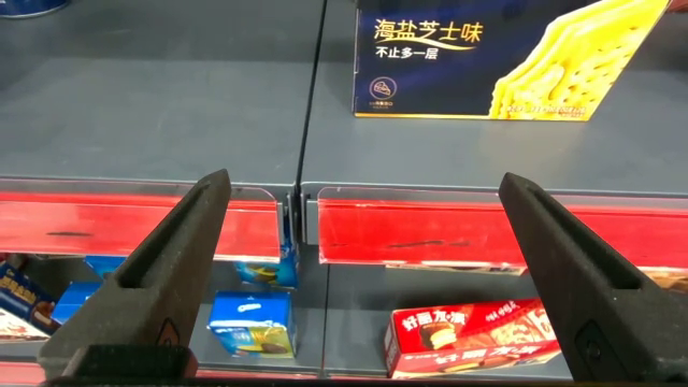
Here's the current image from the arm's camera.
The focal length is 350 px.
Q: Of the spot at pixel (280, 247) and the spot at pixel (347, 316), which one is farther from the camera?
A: the spot at pixel (347, 316)
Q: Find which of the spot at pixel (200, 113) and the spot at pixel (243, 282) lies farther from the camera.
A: the spot at pixel (243, 282)
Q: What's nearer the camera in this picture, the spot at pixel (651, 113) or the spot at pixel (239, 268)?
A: the spot at pixel (651, 113)
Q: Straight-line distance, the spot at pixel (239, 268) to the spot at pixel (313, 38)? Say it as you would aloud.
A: thirty-seven centimetres
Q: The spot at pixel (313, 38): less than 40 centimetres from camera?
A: yes
